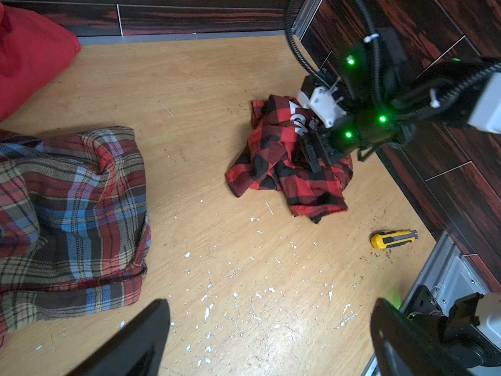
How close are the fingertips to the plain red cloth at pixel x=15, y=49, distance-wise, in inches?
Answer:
15.7 in.
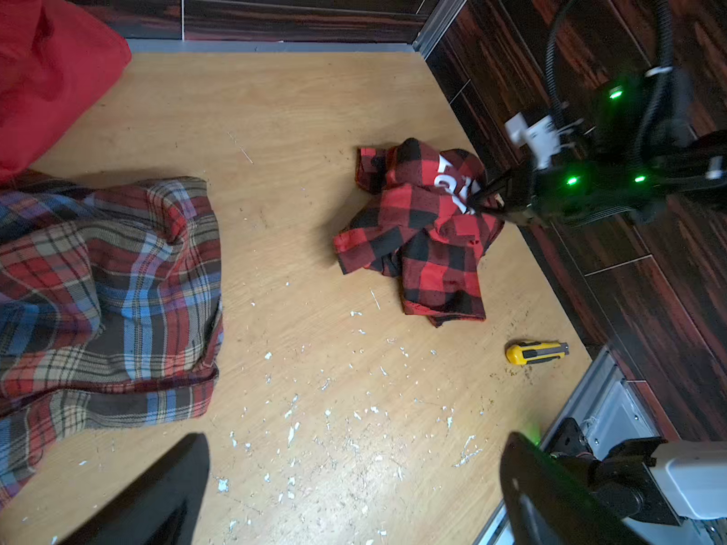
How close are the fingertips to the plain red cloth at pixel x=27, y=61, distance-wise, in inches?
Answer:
14.7 in.
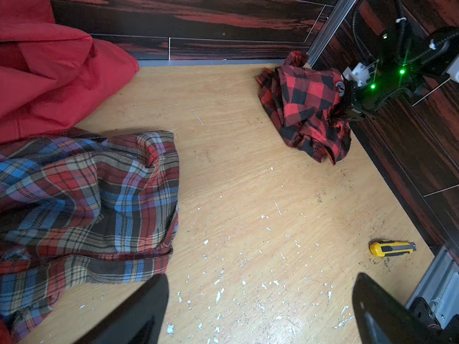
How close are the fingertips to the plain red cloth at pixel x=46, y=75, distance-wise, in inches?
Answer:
14.0 in.
